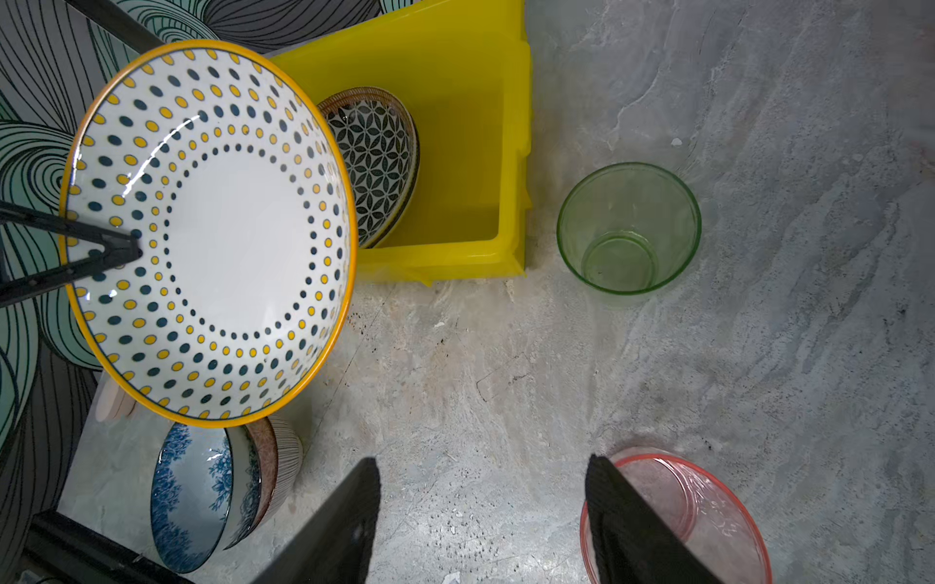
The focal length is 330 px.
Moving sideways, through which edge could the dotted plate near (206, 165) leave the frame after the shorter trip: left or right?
left

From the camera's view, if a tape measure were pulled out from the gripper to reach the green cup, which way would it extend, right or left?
right

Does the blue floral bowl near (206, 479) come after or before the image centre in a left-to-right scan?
before

